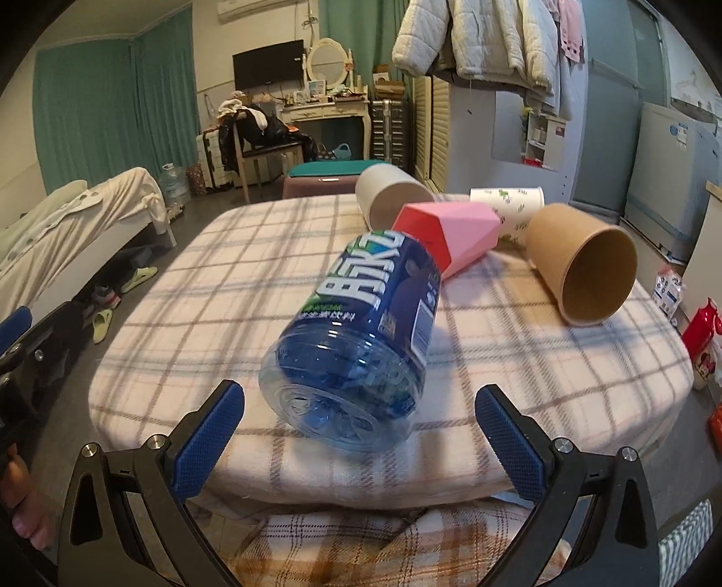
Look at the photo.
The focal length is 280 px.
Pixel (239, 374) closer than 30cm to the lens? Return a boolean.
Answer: True
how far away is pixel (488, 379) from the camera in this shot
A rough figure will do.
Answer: About 15cm.
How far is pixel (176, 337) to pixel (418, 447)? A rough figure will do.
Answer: About 20cm.
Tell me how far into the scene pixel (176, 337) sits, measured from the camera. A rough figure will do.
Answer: About 19cm.
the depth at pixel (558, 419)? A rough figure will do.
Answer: About 12cm.
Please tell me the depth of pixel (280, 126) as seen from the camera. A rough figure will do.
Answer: About 150cm.
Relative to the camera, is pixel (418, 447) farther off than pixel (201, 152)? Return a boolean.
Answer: False
